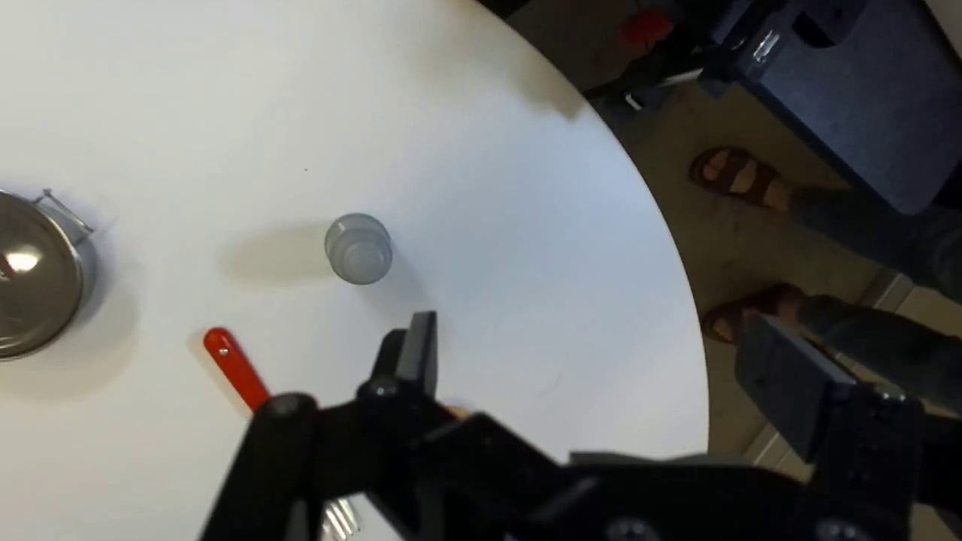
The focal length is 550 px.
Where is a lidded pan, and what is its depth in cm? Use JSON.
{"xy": [34, 278], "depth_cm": 33.2}
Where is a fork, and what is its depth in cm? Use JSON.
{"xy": [237, 368], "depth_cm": 38.8}
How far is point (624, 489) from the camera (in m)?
0.088
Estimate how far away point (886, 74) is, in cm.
35.3
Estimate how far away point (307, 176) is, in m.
0.380
